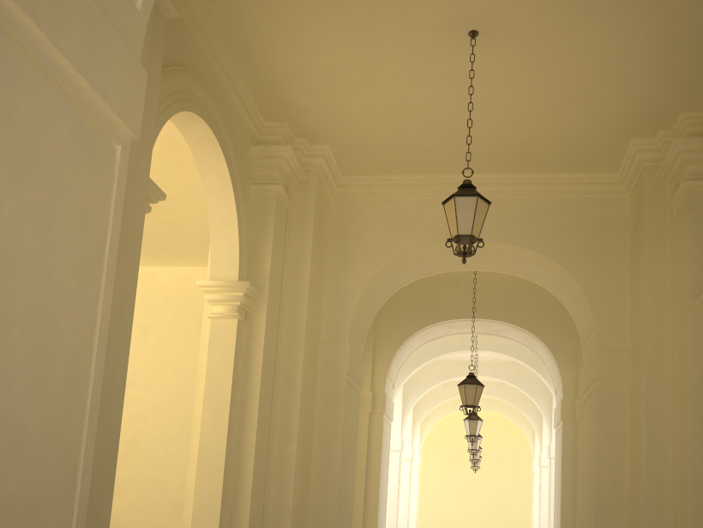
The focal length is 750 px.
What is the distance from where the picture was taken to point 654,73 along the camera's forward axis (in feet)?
29.1

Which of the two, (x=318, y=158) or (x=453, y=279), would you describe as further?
(x=453, y=279)

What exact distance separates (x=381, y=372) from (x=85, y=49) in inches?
482

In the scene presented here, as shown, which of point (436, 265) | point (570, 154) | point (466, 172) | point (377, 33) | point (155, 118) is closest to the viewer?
point (155, 118)

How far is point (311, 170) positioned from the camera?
11135mm

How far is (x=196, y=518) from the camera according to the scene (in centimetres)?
865

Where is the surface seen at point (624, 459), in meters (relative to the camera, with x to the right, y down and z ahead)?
(3.77, 2.67, 10.03)

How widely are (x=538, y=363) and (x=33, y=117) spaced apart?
1825 centimetres

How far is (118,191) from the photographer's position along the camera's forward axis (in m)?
4.31

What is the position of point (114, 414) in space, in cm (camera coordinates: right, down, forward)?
(-183, 115, 569)

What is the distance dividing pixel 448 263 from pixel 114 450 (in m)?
7.66

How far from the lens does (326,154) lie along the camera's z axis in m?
11.0

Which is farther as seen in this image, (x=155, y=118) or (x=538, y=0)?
(x=538, y=0)

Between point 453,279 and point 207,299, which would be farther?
point 453,279

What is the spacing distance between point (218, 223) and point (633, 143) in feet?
18.1

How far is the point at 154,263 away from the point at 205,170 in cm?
830

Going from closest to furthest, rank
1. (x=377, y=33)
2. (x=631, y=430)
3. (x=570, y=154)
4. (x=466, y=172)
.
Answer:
(x=377, y=33)
(x=631, y=430)
(x=570, y=154)
(x=466, y=172)

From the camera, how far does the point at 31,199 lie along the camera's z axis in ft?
11.5

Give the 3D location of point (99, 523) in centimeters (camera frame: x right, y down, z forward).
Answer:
(-188, 192, 540)

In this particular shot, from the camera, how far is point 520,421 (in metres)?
30.9

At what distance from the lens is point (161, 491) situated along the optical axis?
50.9ft

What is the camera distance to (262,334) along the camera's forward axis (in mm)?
9633

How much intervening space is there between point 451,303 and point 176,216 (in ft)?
19.1
